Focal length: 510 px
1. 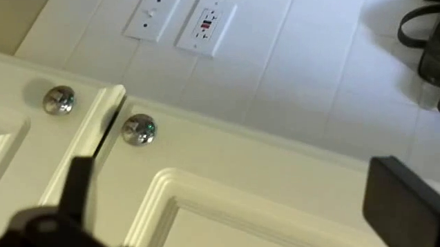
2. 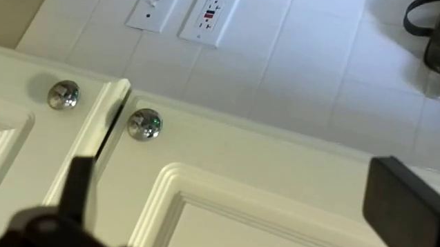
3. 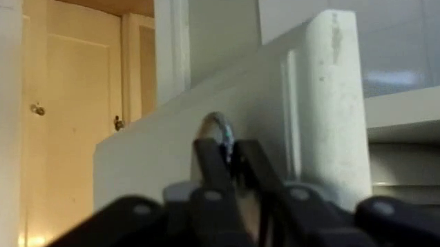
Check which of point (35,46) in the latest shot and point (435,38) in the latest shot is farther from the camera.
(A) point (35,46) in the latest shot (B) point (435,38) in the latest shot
A
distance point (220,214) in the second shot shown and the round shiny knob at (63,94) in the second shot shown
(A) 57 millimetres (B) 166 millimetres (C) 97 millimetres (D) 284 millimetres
B
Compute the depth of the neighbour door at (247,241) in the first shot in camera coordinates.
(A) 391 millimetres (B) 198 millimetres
A
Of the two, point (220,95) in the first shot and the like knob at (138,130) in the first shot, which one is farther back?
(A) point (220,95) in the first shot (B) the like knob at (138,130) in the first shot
A
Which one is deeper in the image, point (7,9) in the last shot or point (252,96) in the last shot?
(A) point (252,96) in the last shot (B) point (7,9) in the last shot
B
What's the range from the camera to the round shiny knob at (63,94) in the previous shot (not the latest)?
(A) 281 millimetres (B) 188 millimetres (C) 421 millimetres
C
